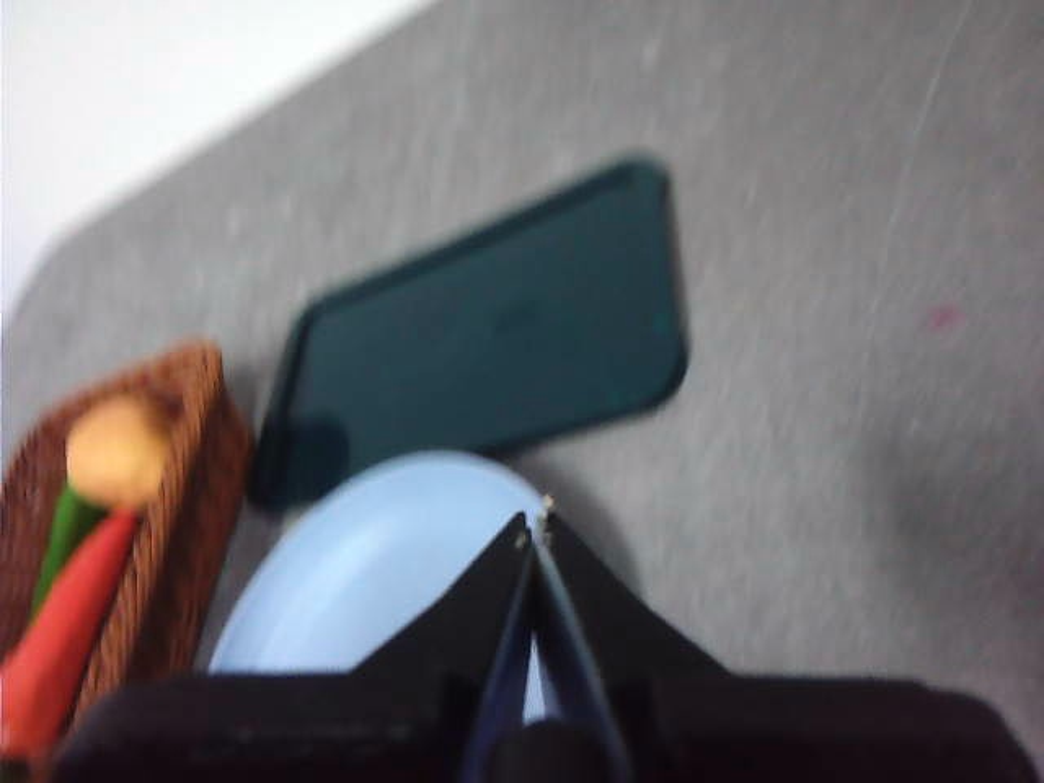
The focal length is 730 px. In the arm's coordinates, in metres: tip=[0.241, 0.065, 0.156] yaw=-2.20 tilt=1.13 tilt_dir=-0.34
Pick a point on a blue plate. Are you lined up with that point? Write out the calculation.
Blue plate: pixel (367, 561)
Spot straight below the gripper: (785, 758)
Gap right in the image ≈ -0.171 m
Gap up in the image ≈ 0.098 m
Image right, in the arm's axes = (cos(yaw), sin(yaw)) = (cos(-2.20), sin(-2.20)) = (-0.589, -0.808)
Image up, in the arm's axes = (-sin(yaw), cos(yaw)) = (0.808, -0.589)
Move = gap right × image right + gap up × image up = -0.171 × (-0.589, -0.808) + 0.098 × (0.808, -0.589) = (0.180, 0.080) m
New position = tip + move = (0.241, 0.065) + (0.180, 0.080) = (0.421, 0.145) m
Length of the move = √(0.180² + 0.080²) = 0.197 m
Lined up (within 0.02 m)? 0.197 ≥ 0.02, so no
